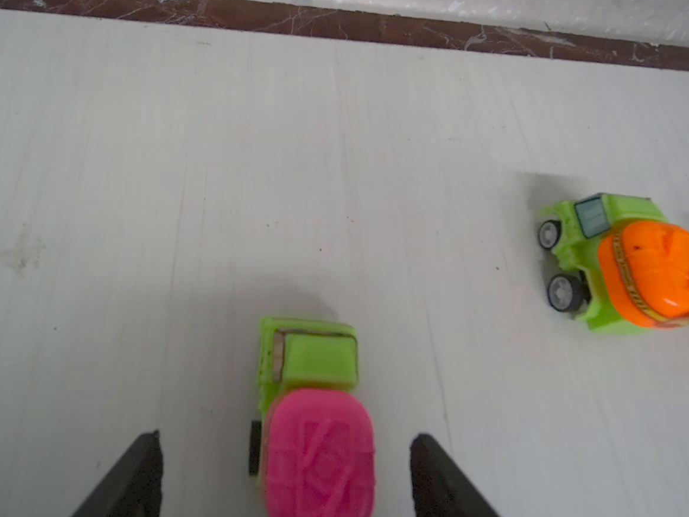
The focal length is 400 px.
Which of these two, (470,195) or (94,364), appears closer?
(94,364)

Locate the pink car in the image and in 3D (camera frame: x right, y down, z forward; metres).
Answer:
(318, 469), at (-0.007, 0.044, 0.093)

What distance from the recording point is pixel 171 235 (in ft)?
0.439

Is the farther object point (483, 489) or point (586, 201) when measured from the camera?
point (586, 201)

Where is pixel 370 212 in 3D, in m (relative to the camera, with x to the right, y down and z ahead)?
(0.009, -0.017, 0.157)

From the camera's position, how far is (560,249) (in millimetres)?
159

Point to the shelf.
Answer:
[32,186]

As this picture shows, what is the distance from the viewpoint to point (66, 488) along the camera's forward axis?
0.102 meters

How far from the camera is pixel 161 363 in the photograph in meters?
0.119

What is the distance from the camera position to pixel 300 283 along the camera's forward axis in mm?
139

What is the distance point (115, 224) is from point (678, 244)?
0.179m

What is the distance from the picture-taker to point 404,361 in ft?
0.456

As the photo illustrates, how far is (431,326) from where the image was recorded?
146mm

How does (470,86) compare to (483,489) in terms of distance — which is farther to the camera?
(470,86)

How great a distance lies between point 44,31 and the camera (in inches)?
5.95

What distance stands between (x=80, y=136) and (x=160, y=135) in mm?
30

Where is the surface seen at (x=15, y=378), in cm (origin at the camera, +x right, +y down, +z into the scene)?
(-9.6, 3.3, 10.6)

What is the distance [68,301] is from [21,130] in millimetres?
69

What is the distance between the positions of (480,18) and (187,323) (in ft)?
1.124
